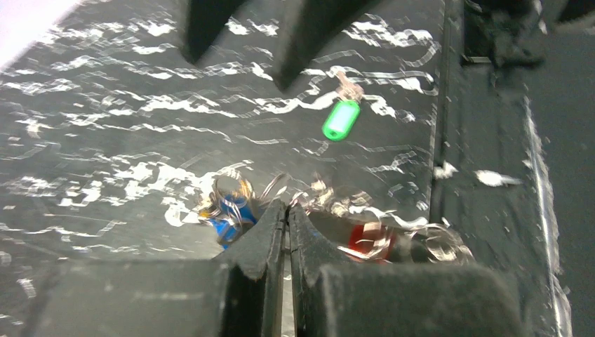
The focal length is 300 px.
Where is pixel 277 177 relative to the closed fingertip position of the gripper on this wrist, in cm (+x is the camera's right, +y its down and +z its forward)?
(-1.1, -1.3, 12.2)

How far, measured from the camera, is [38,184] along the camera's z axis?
33.7 centimetres

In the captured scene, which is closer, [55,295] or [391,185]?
[55,295]

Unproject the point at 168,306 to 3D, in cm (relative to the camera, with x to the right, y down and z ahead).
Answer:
(-1.2, 1.4, 3.0)

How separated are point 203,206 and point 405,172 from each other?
0.576ft

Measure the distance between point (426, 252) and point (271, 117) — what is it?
0.193 m

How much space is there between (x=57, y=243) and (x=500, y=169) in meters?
0.393

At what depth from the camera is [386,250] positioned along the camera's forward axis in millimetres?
217

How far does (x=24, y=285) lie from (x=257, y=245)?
297 mm

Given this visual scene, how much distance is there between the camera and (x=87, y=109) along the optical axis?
40.2cm

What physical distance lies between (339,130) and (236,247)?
0.213 m

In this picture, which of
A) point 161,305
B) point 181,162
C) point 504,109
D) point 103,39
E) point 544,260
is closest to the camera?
point 161,305

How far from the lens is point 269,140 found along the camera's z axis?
0.298 meters

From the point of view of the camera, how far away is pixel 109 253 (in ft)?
0.866

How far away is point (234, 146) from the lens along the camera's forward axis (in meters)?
0.304

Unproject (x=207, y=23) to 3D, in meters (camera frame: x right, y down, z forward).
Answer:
(-0.035, -0.061, 0.123)

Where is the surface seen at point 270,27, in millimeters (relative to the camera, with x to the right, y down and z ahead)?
(-30, -200, 420)

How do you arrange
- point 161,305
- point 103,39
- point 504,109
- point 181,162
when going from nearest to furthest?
1. point 161,305
2. point 504,109
3. point 181,162
4. point 103,39

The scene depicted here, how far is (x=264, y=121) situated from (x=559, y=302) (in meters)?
0.265

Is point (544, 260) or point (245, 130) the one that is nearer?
point (544, 260)

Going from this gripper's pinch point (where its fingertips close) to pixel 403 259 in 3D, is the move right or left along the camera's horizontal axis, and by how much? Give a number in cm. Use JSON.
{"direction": "right", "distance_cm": 8.1}

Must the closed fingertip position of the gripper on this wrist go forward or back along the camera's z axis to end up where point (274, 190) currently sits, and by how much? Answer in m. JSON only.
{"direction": "forward", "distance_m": 0.115}

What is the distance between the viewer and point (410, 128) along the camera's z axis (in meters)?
0.271

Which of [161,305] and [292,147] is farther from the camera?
[292,147]

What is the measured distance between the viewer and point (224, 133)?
1.044 feet

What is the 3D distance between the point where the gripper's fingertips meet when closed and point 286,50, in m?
0.076

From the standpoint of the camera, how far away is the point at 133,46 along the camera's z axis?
0.476 meters
